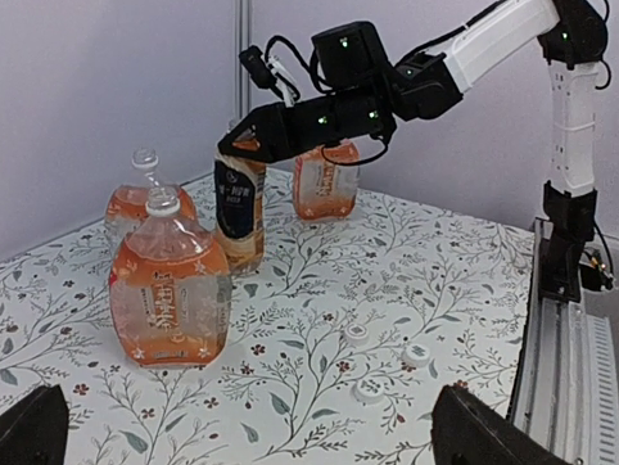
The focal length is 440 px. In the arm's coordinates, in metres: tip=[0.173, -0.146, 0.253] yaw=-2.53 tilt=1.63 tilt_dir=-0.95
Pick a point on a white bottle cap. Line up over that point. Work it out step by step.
White bottle cap: at (367, 389)
Spot straight below the gripper: below the image
Error right in the image ≈ 0.120 m
Error up in the image ≈ 0.223 m
Image right, in the arm's axes = (cos(yaw), sin(yaw)) = (cos(-2.53), sin(-2.53)) = (-0.819, -0.574)
Image up, in the arm's axes = (-sin(yaw), cos(yaw)) = (0.574, -0.819)
Move = error right × image right + error up × image up = 0.120 × (-0.819, -0.574) + 0.223 × (0.574, -0.819) = (0.030, -0.252) m
Target = tip + move = (0.173, -0.146) + (0.030, -0.252) = (0.203, -0.398) m
Length of the move = √(0.030² + (-0.252)²) = 0.254 m
Already lined up (within 0.02 m)? 0.254 ≥ 0.02, so no
